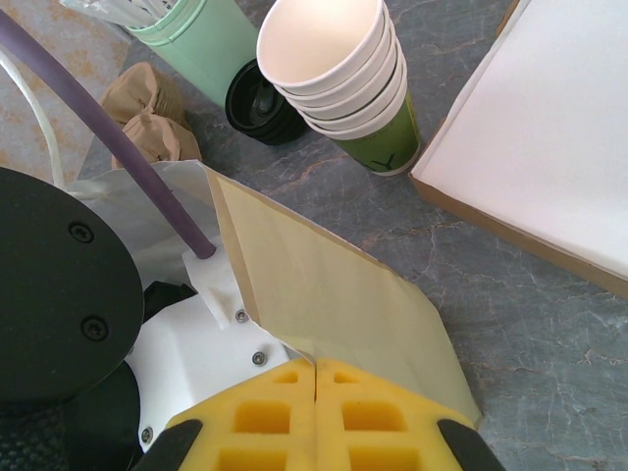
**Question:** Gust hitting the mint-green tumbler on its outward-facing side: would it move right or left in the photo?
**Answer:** right

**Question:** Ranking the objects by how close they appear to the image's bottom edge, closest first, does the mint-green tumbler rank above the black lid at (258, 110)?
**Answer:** no

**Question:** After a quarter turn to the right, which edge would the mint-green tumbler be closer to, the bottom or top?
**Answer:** top

